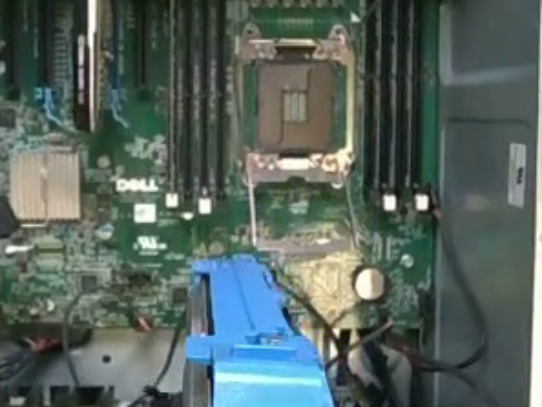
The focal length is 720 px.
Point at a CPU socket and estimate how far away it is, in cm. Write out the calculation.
Position in the image: (298, 81)
Edge pixels: (296, 39), (296, 177)
Apparent size = 177 - 39 = 138 px
Actual size ~ 8.8 cm
Distance from the camera = focal length * actual size / apparent size = 720 * 8.8 / 138 = 45.9 cm
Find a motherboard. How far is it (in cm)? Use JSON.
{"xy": [188, 57], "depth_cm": 45.1}
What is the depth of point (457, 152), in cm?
43.0
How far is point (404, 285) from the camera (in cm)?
46.6
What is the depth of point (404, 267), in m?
0.465
